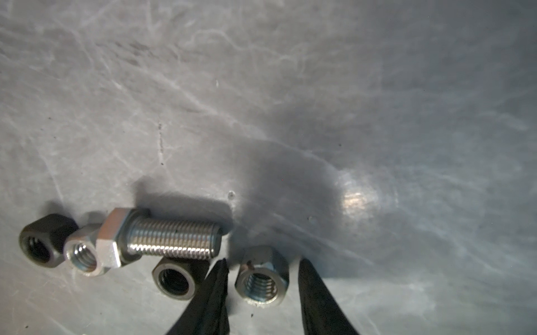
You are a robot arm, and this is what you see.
**Question:** sideways + vertical offset from gripper axis to the end black nut located at <40, 245>
I need it in cm.
**Answer:** left: 12.2; up: 0.2

**Question:** how far from the silver screw located at <171, 239> are the gripper tips right now
I need it in cm. Number only.
**Answer:** 4.5

**Question:** What's the along-axis gap between the gripper tips and the end black nut located at <40, 245>? I need it in cm. Number only.
**Answer:** 1.4

